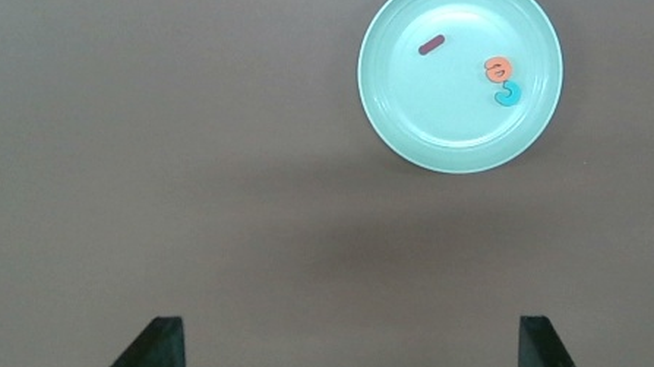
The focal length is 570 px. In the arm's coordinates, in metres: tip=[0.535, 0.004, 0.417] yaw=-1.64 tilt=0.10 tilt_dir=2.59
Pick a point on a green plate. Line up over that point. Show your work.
Green plate: at (435, 107)
Where the gripper would land: (398, 102)
Offset right in the picture ≈ 0.036 m
Offset up in the picture ≈ -0.005 m
Picture right, in the arm's axes = (cos(yaw), sin(yaw)) = (cos(-1.64), sin(-1.64)) = (-0.069, -0.998)
Picture up, in the arm's axes = (-sin(yaw), cos(yaw)) = (0.998, -0.069)
Move = offset right × picture right + offset up × picture up = 0.036 × (-0.069, -0.998) + (-0.005) × (0.998, -0.069) = (-0.007, -0.036) m
Goal = tip + move = (0.535, 0.004) + (-0.007, -0.036) = (0.528, -0.032) m
Length of the move = √((-0.007)² + (-0.036)²) = 0.037 m
Lined up before moving (within 0.02 m)? 0.037 ≥ 0.02, so no
